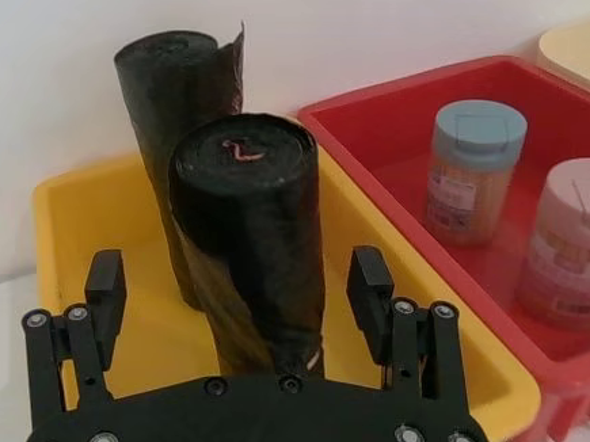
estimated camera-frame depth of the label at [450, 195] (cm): 34.5
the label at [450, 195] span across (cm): 2.9
